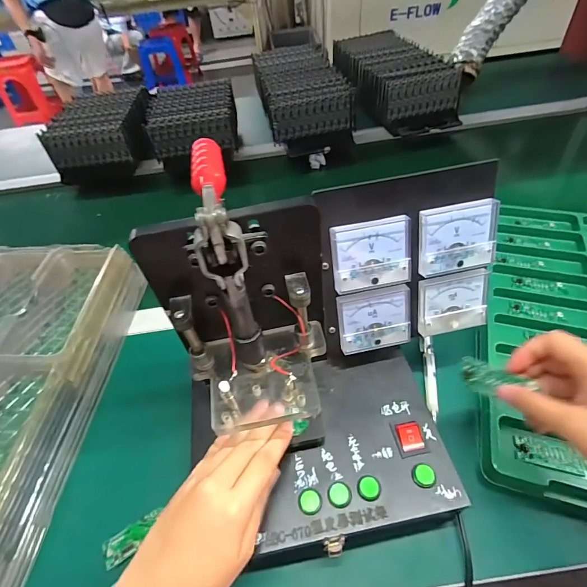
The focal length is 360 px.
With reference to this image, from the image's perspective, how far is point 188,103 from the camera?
74.5 centimetres

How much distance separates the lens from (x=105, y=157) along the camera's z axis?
2.405 ft

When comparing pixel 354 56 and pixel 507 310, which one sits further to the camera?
pixel 354 56

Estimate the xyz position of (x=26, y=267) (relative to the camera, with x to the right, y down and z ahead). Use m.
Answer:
(-0.369, -0.036, 0.497)

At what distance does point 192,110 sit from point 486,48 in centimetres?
73.6

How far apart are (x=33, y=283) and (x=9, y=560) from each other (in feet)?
1.012

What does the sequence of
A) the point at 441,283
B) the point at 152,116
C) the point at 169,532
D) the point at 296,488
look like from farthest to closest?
the point at 152,116
the point at 441,283
the point at 296,488
the point at 169,532

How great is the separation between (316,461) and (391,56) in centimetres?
89.1

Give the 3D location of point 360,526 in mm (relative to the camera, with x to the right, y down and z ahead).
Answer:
(51, 175, 271)

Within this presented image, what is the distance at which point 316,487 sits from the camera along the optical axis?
29.1 centimetres

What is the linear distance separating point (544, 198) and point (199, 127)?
94.2cm

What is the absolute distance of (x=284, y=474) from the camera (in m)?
0.302

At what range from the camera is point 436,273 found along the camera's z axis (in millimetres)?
313

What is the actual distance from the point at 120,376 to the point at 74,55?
2.606 metres

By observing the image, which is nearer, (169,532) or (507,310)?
(169,532)

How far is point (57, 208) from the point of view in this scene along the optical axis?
0.766 meters

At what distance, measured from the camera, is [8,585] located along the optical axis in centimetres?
29.9

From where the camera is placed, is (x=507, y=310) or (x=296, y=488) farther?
(x=507, y=310)

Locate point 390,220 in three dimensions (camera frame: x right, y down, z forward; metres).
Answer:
(0.080, -0.060, 0.297)

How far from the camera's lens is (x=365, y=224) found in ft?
0.969

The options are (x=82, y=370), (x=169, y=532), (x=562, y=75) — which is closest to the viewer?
(x=169, y=532)

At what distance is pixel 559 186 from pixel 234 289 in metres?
1.104

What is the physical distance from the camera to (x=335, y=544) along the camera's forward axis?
0.898 ft
